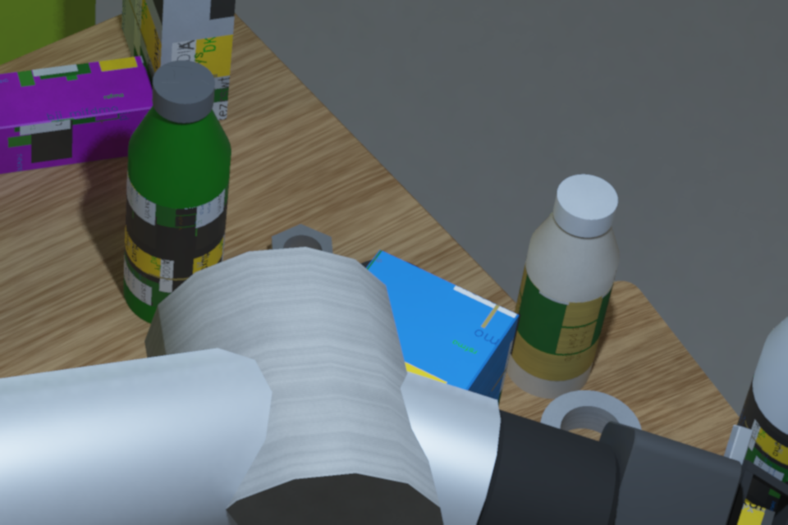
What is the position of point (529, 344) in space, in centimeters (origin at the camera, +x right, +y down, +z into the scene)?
(7.0, 4.2, 128.3)

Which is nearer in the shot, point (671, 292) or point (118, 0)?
point (671, 292)

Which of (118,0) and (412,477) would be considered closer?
(412,477)

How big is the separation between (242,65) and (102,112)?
0.385 feet

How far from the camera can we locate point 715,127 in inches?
101.56

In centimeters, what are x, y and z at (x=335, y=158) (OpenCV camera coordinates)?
(-3.3, -5.8, 140.5)

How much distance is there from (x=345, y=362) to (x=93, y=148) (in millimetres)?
490

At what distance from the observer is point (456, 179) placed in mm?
2493

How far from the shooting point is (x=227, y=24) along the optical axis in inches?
53.51

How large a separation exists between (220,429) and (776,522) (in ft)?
0.787

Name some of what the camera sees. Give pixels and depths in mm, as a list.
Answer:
- bottle [565,289]: 1243 mm

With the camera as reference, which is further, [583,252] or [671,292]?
[671,292]

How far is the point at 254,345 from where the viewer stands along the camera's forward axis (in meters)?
0.920

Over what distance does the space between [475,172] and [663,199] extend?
0.623ft

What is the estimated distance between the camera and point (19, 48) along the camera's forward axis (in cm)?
163.7

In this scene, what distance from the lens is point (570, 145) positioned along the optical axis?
2.541m

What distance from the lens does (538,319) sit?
1266 millimetres

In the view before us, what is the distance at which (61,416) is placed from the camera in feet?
2.772
